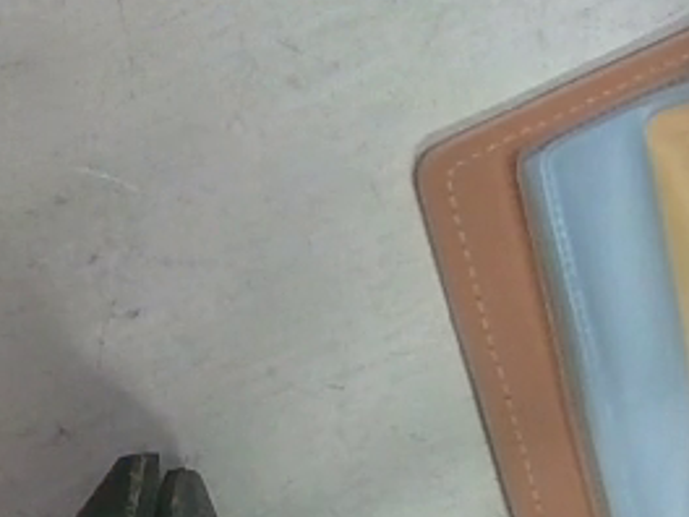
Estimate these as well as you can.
Let me know the depth of the point at (651,126). Use meters. Answer: About 0.174 m
Estimate depth: the point at (19,212). Use meters. Answer: About 0.132 m
Could you tell me how far apart the point at (489,77) and the point at (236,191) really are (meters)? Answer: About 0.043 m
How far from the camera would you say the point at (468,97) is (meters)? Answer: About 0.160 m
Find the distance between the point at (520,71) and the camera. Use meters. Answer: About 0.164 m
I want to know how far the point at (236,191) is from the camera. Use meters. Answer: About 0.146 m
